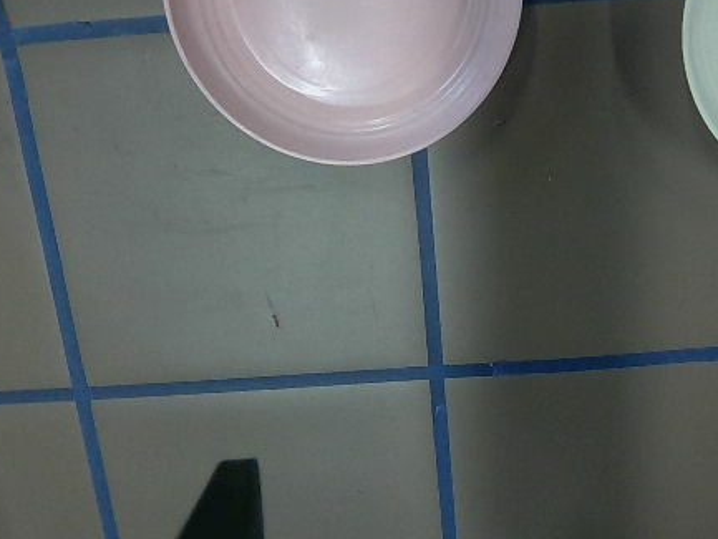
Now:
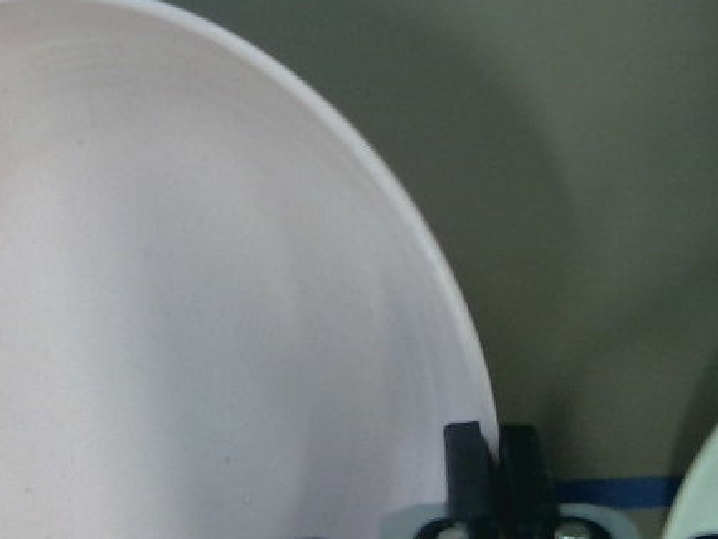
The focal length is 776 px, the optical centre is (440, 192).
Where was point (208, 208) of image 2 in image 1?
out of view
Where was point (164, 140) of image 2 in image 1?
out of view
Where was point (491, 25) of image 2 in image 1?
out of view
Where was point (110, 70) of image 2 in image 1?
out of view
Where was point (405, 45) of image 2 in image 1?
out of view
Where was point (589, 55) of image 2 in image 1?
out of view
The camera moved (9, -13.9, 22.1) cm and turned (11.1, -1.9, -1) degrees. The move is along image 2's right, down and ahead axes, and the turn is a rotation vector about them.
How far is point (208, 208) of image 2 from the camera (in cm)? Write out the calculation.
Match in image 1: out of view, so can't triangulate
Depth by eye ≈ 20.1 cm
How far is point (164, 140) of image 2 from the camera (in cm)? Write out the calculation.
Match in image 1: out of view, so can't triangulate
Depth by eye ≈ 19.7 cm
